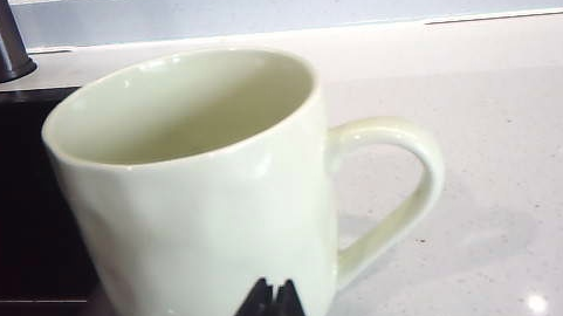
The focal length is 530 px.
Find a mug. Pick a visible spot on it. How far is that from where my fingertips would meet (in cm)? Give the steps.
Where the fingertips would meet: pixel (277, 302), depth ≈ 9.6 cm
Mug: pixel (198, 192), depth ≈ 14.1 cm
Ahead = object depth − fingertip depth = 14.1 − 9.6 = 4.5 cm
Right of the fingertips ≈ -2.5 cm
Down from the fingertips ≈ -1.1 cm
Distance = √(ahead² + right² + down²) = √(4.5² + (-2.5)² + (-1.1)²) = 5.3 cm
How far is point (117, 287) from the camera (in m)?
0.164
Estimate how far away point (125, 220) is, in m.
0.145
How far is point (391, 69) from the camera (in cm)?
41.3
